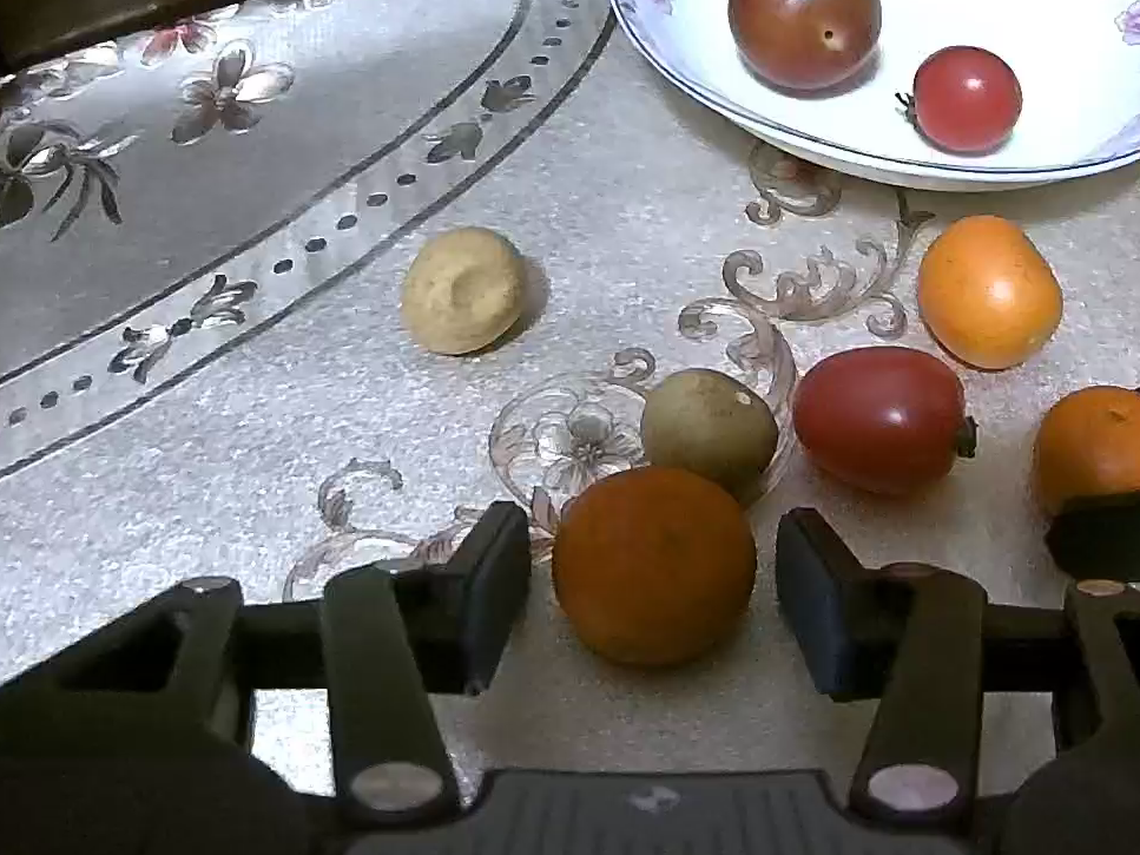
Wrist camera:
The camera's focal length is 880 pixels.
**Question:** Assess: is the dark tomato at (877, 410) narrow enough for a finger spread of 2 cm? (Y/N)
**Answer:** N

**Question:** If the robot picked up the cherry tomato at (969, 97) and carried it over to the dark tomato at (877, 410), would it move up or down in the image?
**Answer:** down

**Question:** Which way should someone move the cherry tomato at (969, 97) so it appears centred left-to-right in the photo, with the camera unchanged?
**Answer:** left

